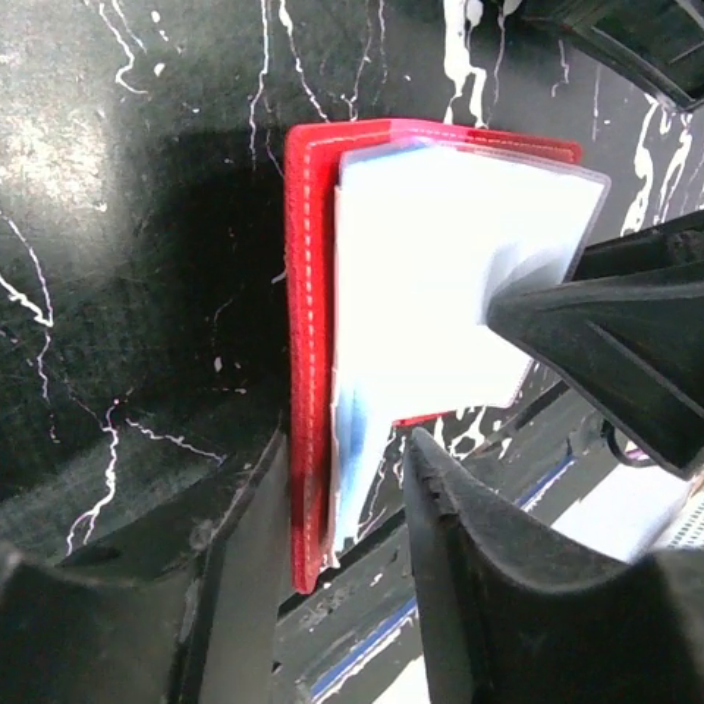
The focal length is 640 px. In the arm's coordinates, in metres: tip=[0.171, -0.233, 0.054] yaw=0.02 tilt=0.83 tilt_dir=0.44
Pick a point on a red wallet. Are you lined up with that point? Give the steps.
Red wallet: pixel (320, 143)
Spot straight below the gripper: (343, 433)
Error right in the image ≈ 0.000 m
Error up in the image ≈ 0.065 m
Image right, in the arm's axes = (cos(yaw), sin(yaw)) = (cos(0.02), sin(0.02)) = (1.000, 0.020)
Image up, in the arm's axes = (-sin(yaw), cos(yaw)) = (-0.020, 1.000)
Move = error right × image right + error up × image up = 0.000 × (1.000, 0.020) + 0.065 × (-0.020, 1.000) = (-0.001, 0.065) m
New position = tip + move = (0.171, -0.233) + (-0.001, 0.065) = (0.170, -0.168) m
Length of the move = √((-0.001)² + 0.065²) = 0.065 m
Lined up (within 0.02 m)? 0.065 ≥ 0.02, so no
